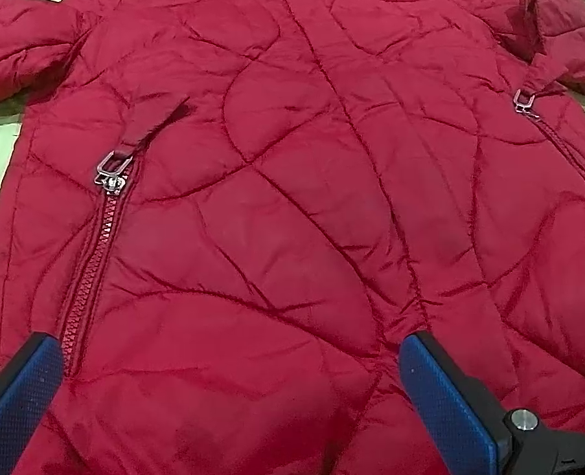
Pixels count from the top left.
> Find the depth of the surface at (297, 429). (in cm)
That's 15.9 cm.
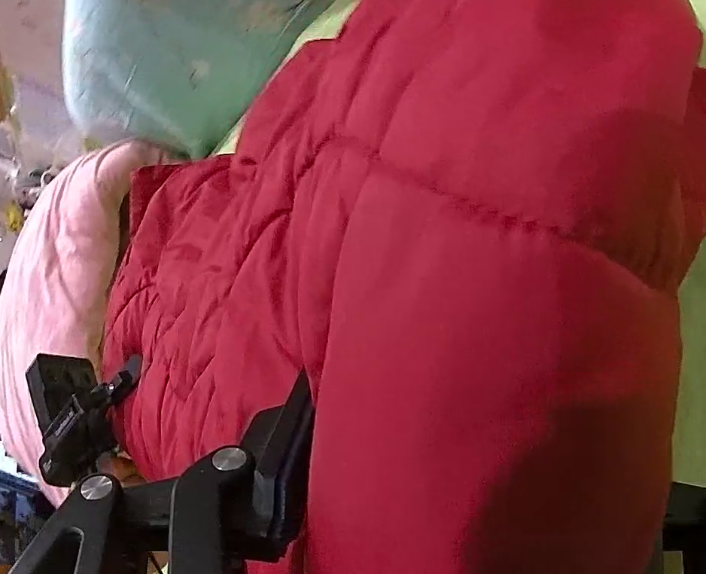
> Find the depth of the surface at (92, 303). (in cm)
That's 66.2 cm.
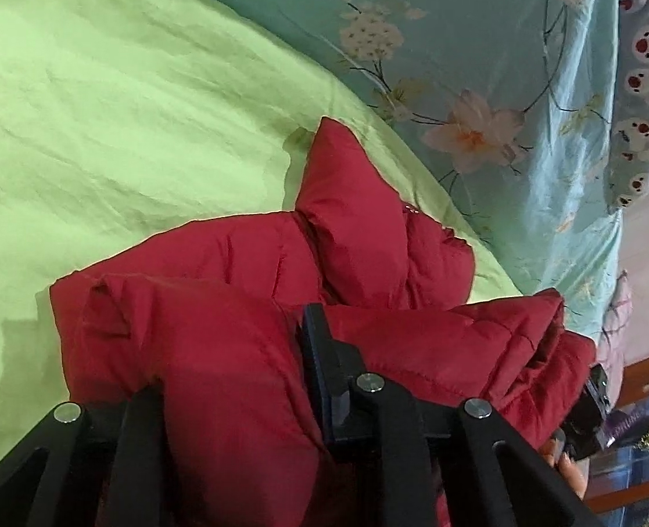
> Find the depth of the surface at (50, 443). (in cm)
That's 5.3 cm.
